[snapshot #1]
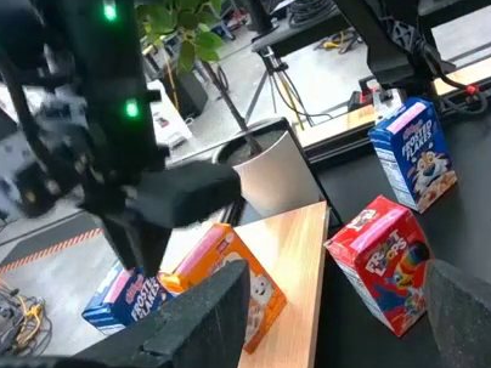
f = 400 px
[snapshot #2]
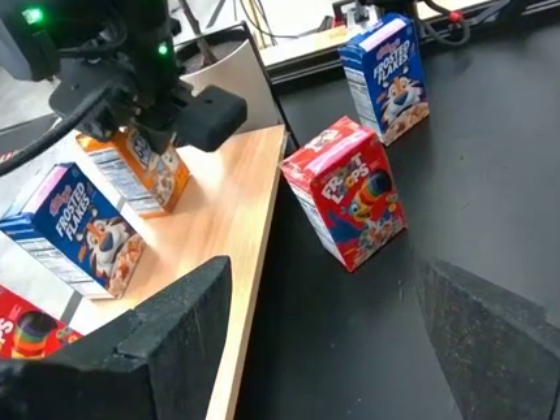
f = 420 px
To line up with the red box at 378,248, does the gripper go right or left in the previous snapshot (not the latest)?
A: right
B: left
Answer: A
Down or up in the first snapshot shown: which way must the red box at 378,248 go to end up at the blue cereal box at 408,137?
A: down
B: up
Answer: B
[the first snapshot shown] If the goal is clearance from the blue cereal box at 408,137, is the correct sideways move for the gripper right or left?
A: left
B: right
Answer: A
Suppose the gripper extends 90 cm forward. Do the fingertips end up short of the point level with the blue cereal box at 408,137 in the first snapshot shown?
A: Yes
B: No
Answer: B
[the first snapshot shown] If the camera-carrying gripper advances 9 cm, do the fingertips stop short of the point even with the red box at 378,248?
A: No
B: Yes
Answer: B
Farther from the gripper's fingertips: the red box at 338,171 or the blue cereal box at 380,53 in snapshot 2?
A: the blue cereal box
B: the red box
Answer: A
